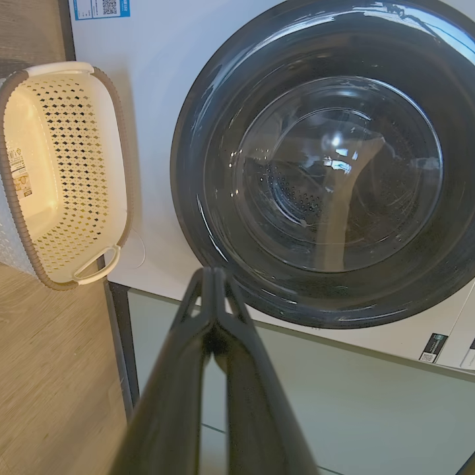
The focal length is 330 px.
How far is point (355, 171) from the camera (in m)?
0.513
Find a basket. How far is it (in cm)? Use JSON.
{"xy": [28, 129], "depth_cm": 55.3}
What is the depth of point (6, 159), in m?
0.338
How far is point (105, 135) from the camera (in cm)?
55.0
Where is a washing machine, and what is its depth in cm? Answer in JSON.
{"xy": [379, 150], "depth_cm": 49.3}
